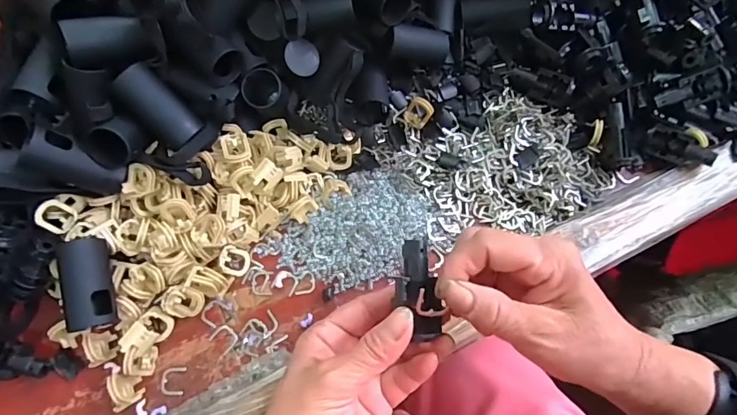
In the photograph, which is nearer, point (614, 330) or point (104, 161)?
point (614, 330)

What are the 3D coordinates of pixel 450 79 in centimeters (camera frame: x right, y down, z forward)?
(7.5, -11.9, 41.0)

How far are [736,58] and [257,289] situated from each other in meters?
0.457

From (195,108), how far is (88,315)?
16.3 cm

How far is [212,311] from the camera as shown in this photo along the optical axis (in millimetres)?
344

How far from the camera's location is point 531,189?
0.377 metres

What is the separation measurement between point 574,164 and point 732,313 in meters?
0.233

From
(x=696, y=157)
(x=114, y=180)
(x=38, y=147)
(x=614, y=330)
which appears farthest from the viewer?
(x=696, y=157)

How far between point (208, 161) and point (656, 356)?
0.321 metres

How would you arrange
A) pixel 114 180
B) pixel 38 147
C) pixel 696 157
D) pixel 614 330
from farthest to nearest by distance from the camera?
pixel 696 157, pixel 114 180, pixel 38 147, pixel 614 330

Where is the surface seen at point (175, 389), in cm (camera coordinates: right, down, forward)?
(-14.1, 13.3, 32.4)

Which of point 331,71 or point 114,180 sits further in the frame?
point 331,71

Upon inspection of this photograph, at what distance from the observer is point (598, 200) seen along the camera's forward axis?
37.3cm

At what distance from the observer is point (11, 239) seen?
0.299 m

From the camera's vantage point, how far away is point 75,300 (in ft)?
0.981

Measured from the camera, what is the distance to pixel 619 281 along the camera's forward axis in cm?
89.8

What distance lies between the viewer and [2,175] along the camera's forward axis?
0.300 metres

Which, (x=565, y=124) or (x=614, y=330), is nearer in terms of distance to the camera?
(x=614, y=330)

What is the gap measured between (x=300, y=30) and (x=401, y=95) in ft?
0.369

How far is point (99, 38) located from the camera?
11.83 inches

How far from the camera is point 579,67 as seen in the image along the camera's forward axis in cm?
38.1

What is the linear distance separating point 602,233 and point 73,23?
0.415 metres

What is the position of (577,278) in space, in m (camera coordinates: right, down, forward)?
(0.101, 0.034, 0.214)
